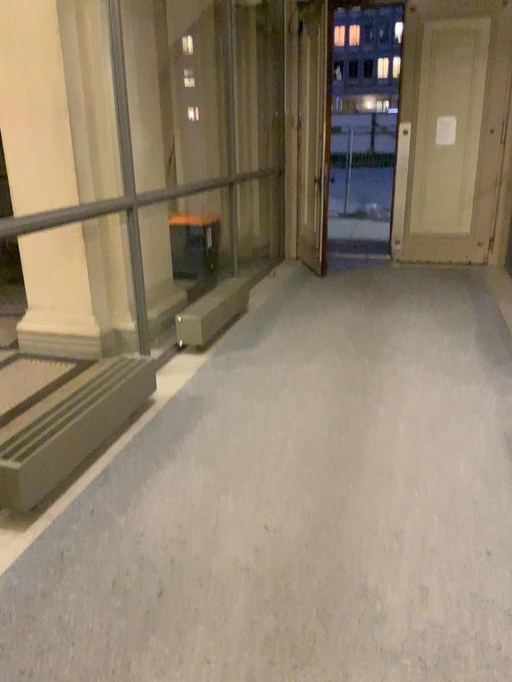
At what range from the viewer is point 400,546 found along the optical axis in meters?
2.19

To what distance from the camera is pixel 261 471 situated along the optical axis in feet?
8.93

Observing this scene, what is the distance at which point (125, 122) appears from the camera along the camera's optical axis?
399cm

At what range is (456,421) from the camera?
10.4 ft

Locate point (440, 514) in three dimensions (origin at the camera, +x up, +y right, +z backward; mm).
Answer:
(-760, 778, -2377)

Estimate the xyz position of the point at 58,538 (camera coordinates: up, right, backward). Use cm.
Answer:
(-82, -79, -227)

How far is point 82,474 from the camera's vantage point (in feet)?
8.77

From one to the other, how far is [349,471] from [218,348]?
6.23 feet

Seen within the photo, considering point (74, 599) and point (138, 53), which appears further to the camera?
point (138, 53)

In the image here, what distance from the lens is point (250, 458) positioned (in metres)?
2.84

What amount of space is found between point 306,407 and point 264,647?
172cm

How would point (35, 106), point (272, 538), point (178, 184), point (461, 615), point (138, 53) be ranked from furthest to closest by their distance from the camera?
point (178, 184) > point (138, 53) > point (35, 106) > point (272, 538) > point (461, 615)

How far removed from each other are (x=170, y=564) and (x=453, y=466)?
1433mm

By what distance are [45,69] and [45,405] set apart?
2157mm

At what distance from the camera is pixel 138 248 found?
4.27 m

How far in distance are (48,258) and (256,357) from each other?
5.42 feet

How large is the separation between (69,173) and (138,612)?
2.94 m

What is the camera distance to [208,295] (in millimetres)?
4531

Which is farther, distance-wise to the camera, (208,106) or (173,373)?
(208,106)

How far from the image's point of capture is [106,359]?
13.7 feet

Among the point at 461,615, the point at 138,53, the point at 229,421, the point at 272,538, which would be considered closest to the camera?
the point at 461,615

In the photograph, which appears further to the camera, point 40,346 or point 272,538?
point 40,346

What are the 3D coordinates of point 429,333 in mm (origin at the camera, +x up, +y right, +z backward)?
(4, 1432, -4641)
